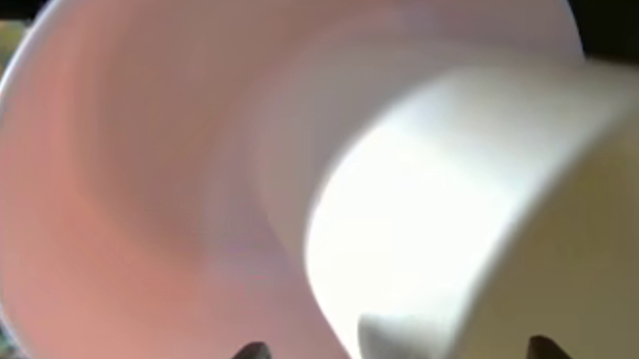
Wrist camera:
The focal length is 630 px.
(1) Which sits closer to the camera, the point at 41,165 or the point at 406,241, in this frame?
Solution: The point at 406,241.
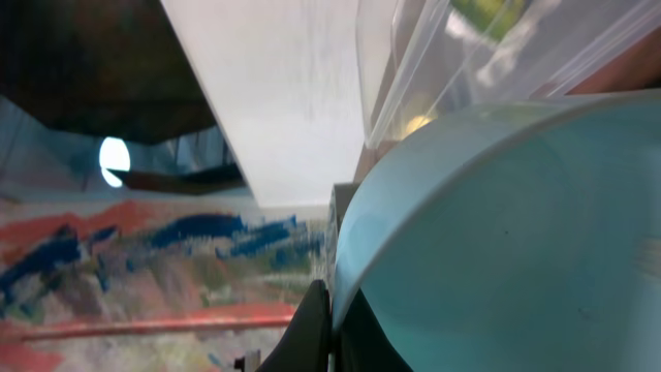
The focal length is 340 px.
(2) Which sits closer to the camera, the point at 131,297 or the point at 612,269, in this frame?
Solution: The point at 612,269.
